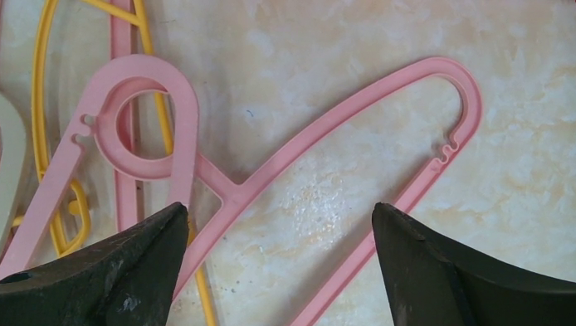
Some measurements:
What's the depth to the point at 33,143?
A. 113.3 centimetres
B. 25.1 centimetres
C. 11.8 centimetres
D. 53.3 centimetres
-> B. 25.1 centimetres
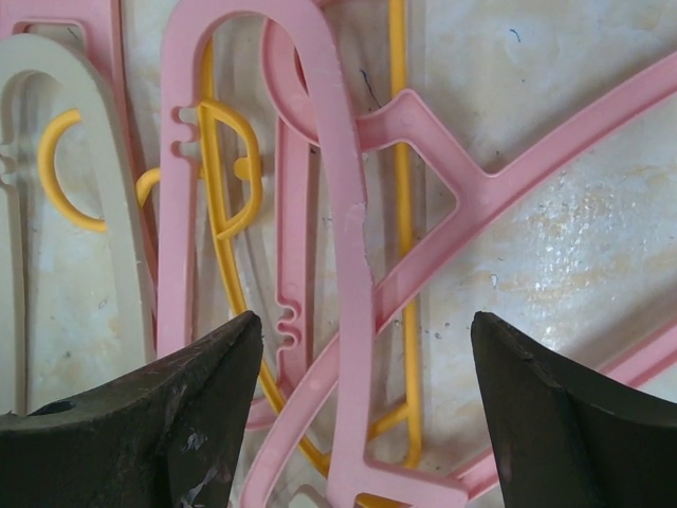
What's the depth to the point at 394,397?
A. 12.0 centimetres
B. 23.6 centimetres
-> B. 23.6 centimetres
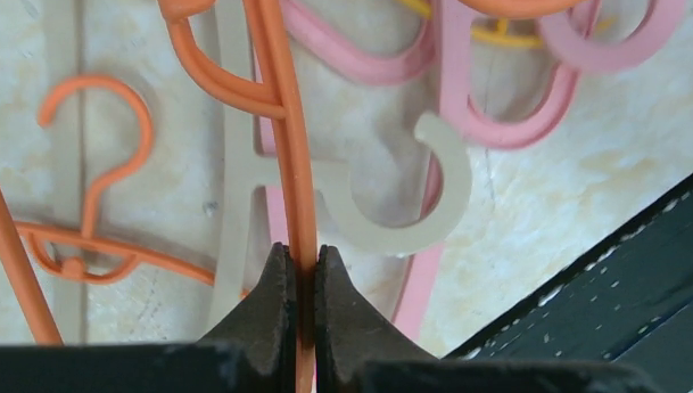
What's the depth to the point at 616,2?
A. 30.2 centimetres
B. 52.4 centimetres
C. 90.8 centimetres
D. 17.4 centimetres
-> A. 30.2 centimetres
